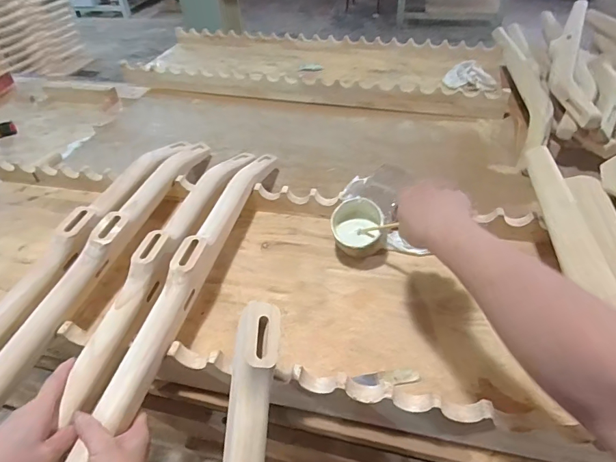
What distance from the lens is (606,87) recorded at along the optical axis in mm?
846

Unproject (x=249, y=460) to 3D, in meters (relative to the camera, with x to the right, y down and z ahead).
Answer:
(-0.050, 0.196, 0.350)

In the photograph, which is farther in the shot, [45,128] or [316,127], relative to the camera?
[45,128]

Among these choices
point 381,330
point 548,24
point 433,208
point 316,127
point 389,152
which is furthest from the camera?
point 548,24

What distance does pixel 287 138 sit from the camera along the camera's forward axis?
99.5 centimetres

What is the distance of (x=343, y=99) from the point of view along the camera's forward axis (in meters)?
1.053

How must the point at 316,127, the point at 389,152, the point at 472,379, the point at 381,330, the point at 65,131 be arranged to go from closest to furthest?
the point at 472,379
the point at 381,330
the point at 389,152
the point at 316,127
the point at 65,131

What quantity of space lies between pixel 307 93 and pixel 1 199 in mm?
728

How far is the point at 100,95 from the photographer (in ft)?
4.670

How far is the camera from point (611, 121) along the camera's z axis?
0.772 metres

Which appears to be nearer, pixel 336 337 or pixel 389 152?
pixel 336 337

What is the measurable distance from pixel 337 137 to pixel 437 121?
240 millimetres

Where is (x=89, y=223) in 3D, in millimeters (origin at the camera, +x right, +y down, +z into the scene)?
(-321, -12, 597)

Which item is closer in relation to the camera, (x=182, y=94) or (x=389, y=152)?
(x=389, y=152)

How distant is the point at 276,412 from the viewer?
489 millimetres

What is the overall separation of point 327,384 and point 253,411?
0.372ft

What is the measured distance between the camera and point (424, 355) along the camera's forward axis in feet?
1.692

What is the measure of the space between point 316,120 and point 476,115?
38.5 cm

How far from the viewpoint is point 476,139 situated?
927mm

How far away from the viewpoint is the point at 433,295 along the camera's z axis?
1.923ft

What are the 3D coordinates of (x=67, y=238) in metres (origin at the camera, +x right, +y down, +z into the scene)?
(-0.340, 0.011, 0.573)

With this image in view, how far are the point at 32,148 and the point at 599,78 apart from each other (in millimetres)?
1549

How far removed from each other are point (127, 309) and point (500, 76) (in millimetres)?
1119
